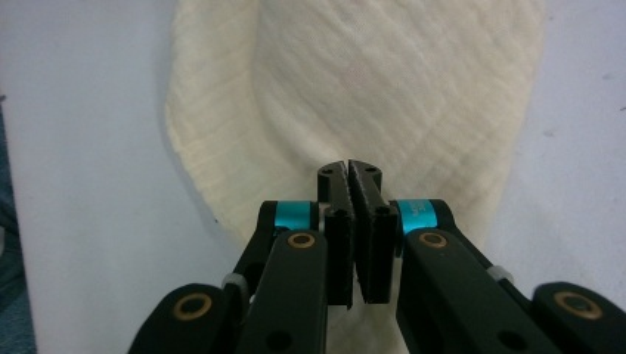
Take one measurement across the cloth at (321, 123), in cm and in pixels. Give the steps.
Actual span ≈ 13.8 cm
Edge pixels: (167, 123), (520, 123)
Span in pixels = 520 − 167 = 353 px
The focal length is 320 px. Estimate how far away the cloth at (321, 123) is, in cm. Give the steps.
Depth = focal length × actual span / span in pixels = 320 × 13.8 / 353 = 12.5 cm
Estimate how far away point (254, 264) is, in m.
0.07
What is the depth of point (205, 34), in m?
0.14
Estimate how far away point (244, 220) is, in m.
0.11
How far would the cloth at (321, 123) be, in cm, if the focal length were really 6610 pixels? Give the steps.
Depth = focal length × actual span / span in pixels = 6610 × 13.8 / 353 = 258.4 cm
